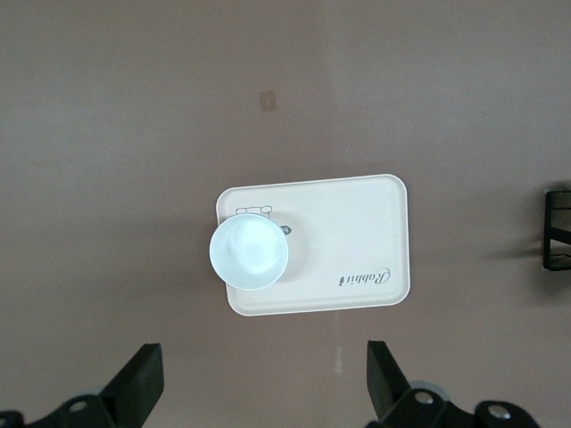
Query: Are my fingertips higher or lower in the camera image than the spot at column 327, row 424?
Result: In the camera image, the fingertips appear higher than the spot at column 327, row 424.
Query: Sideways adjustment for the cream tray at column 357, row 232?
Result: 12.2 cm right.
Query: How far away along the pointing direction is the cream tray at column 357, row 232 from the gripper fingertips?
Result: Roughly 40.4 cm.
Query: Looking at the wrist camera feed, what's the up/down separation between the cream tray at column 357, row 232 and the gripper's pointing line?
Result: 0.3 cm up relative to the gripper axis.
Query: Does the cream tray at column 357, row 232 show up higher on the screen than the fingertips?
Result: Yes.
